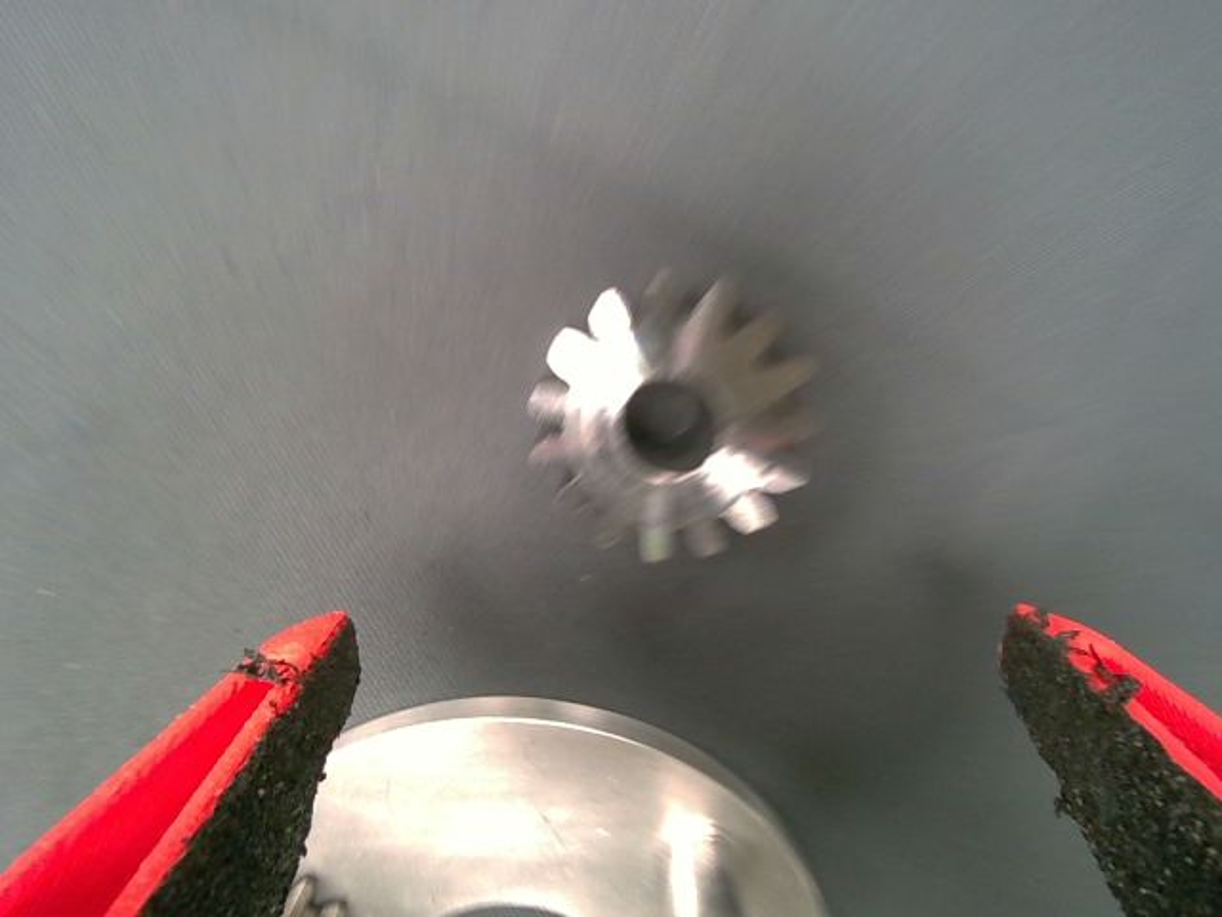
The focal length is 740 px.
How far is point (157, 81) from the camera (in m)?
0.116
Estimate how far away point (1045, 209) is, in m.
0.123
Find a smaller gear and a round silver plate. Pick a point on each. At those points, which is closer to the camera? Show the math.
Smaller gear: pixel (655, 457), depth ≈ 12.6 cm
Round silver plate: pixel (455, 807), depth ≈ 14.6 cm
Depths: 12.6 < 14.6
Answer: smaller gear
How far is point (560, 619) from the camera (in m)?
0.144
